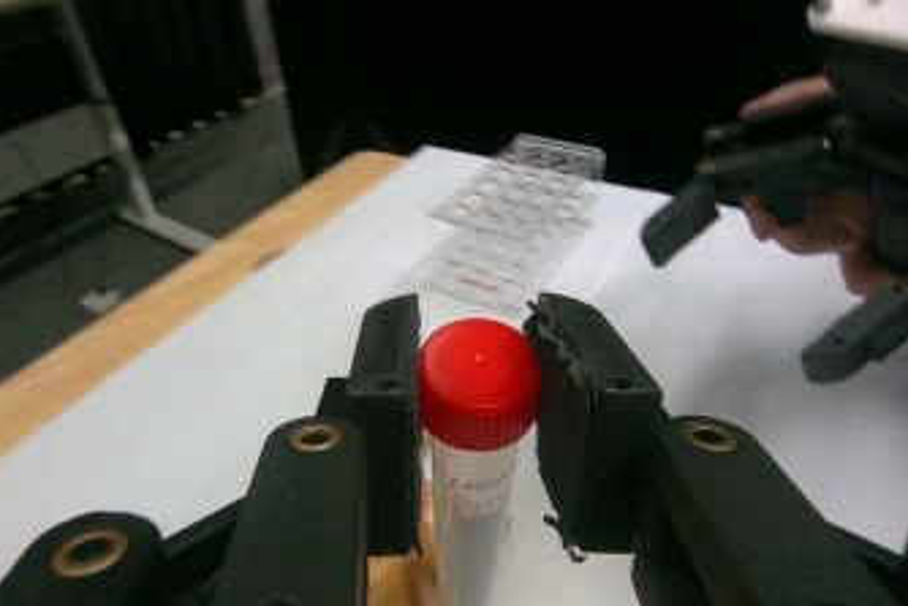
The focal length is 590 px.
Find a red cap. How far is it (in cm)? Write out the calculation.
Pixel: (479, 387)
Opposite edges: (479, 319), (479, 449)
Span in the image = 449 - 319 = 130 px
Actual span ≈ 2.2 cm
Depth = focal length · actual span / span in the image = 590 · 2.2 / 130 = 10.0 cm
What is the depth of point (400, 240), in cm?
54.8
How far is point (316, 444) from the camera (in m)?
0.070
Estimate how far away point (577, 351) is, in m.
0.083
